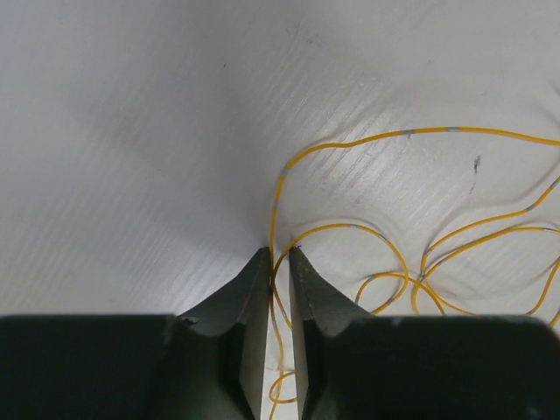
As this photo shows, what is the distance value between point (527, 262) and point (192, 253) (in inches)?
6.23

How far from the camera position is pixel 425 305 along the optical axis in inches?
6.78

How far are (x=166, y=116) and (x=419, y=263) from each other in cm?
12.6

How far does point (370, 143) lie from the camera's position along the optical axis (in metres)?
0.131

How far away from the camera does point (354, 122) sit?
12.8cm

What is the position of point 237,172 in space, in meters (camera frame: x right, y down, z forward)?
(-0.017, -0.017, 0.134)

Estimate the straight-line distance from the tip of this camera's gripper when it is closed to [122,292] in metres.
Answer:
0.075

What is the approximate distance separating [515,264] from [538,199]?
0.114 feet

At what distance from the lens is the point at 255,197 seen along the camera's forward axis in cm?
13.9

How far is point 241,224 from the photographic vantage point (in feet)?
0.473

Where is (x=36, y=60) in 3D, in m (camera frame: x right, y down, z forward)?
(-0.081, -0.051, 0.112)

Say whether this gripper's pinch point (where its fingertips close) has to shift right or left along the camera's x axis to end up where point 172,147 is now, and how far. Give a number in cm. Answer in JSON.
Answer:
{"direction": "left", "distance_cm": 3.9}

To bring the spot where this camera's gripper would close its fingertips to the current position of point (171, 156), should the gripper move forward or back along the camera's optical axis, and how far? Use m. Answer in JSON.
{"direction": "back", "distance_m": 0.020}

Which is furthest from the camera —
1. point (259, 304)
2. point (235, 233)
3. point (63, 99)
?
point (235, 233)

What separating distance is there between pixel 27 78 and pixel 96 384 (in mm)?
124

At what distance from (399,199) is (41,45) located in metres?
0.140

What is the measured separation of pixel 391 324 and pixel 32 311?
18.2 cm

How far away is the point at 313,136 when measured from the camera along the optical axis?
0.423 ft

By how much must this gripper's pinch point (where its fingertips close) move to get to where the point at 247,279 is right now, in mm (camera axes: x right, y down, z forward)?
(-9, 2, -45)

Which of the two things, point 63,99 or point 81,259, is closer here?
point 63,99

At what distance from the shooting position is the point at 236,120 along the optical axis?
0.409 feet

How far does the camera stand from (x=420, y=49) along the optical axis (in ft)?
0.385

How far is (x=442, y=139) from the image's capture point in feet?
0.435

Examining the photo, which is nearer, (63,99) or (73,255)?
(63,99)

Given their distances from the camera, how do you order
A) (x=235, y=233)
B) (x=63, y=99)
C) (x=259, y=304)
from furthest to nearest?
(x=235, y=233) → (x=63, y=99) → (x=259, y=304)

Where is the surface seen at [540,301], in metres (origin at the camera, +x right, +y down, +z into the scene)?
(0.134, 0.045, 0.176)

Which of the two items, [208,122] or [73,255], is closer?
[208,122]
